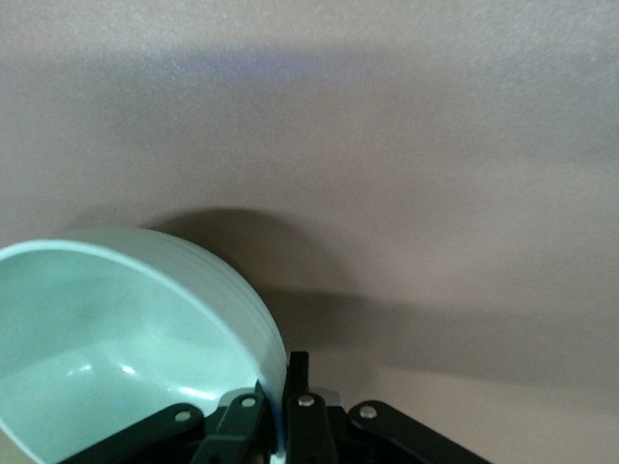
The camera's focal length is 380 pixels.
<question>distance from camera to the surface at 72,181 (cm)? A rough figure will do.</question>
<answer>About 17 cm</answer>
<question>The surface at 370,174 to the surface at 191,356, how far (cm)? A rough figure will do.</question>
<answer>About 12 cm</answer>
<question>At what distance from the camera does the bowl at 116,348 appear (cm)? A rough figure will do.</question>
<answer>About 17 cm</answer>
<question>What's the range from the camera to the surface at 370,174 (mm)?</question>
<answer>About 140 mm</answer>
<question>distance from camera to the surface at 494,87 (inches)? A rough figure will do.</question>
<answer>About 5 in</answer>
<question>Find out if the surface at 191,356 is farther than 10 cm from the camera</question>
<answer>Yes</answer>
